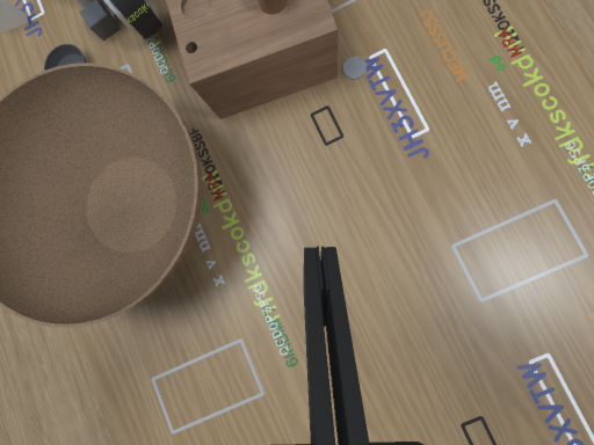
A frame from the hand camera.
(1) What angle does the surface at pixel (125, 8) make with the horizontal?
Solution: 64 degrees.
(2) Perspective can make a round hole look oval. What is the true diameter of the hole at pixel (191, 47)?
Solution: 1.1 centimeters.
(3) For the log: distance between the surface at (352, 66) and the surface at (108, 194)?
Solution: 29.5 centimeters.
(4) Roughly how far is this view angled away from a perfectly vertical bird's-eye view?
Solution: 8 degrees.
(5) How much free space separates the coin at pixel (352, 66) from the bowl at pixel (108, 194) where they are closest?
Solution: 17.4 centimeters.
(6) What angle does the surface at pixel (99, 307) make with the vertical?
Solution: 26 degrees.
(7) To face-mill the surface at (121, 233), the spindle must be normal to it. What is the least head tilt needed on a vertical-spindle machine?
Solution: 0 degrees.
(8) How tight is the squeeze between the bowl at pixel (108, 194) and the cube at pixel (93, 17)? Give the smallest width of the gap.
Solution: 10.4 centimeters.
